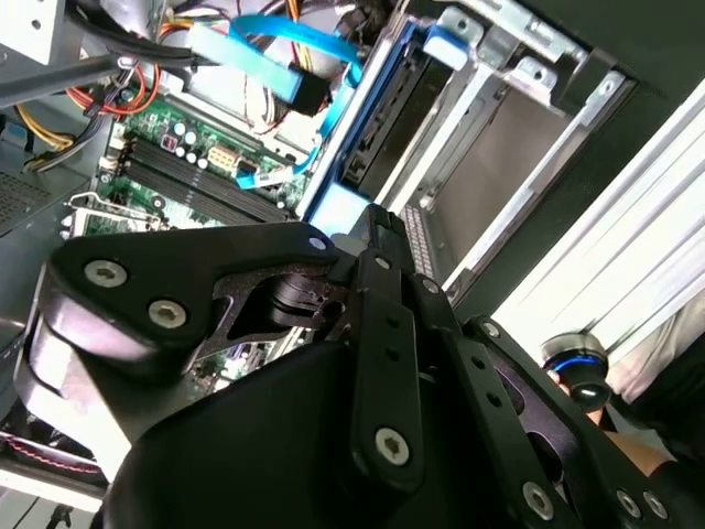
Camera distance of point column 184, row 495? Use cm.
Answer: 5.3
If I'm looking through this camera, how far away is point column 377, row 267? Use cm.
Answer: 11.9
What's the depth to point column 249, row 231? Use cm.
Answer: 10.3
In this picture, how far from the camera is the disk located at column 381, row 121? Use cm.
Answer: 18.4
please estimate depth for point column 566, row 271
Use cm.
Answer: 39.6
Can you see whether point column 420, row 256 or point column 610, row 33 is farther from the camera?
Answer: point column 420, row 256
